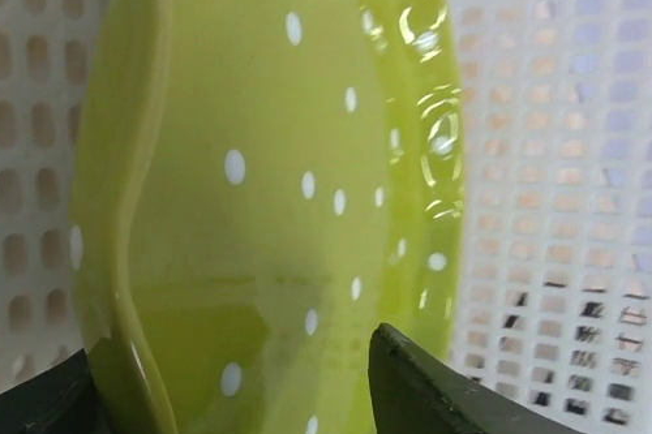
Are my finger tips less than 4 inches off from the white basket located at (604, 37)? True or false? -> False.
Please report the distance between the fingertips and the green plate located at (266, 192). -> 1.6 inches.
